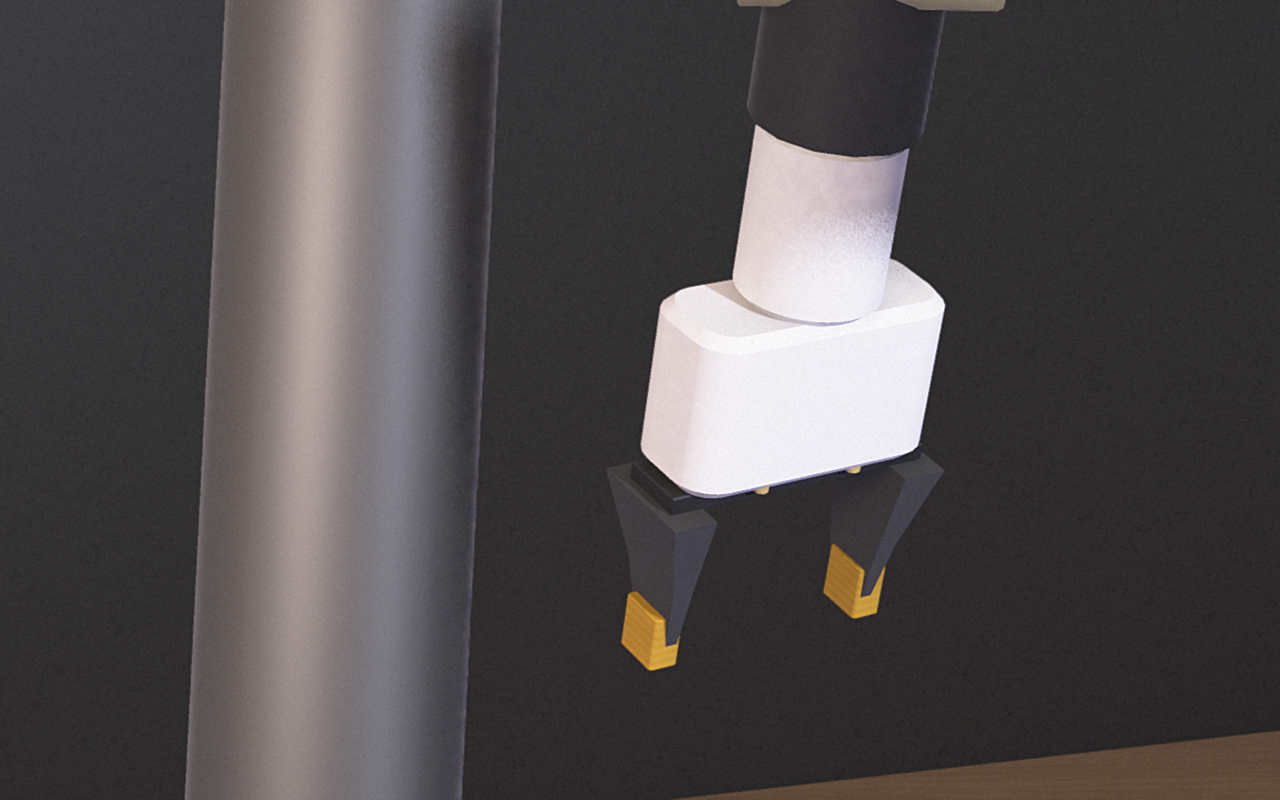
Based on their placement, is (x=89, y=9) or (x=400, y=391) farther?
(x=89, y=9)

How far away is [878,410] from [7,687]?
3.273 metres

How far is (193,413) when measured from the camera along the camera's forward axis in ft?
13.461

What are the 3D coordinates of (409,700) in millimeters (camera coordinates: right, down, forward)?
(-42, 54, 569)

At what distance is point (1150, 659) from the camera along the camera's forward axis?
4721 millimetres

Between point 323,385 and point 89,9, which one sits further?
point 89,9

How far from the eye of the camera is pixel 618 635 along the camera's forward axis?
14.387 feet

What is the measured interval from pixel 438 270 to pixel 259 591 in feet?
0.217

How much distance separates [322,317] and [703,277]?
12.420 feet

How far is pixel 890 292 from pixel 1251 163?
3.806m

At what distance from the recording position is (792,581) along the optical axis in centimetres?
447.3

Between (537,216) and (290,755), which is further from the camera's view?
(537,216)

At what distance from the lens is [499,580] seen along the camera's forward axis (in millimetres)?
4304

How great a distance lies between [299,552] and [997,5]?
36.4 centimetres

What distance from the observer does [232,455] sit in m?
0.570

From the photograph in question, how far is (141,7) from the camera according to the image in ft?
13.084

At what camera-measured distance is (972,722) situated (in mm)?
4624

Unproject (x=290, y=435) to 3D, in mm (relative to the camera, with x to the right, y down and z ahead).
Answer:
(-63, 6, 564)

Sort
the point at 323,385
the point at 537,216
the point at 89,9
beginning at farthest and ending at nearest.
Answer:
the point at 537,216
the point at 89,9
the point at 323,385

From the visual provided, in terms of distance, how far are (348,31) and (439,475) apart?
82 mm

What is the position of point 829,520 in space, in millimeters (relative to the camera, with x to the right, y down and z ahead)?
(270, 171, 4479)

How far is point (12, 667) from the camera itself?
4.069m

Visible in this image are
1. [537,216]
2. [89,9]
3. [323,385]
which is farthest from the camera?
[537,216]
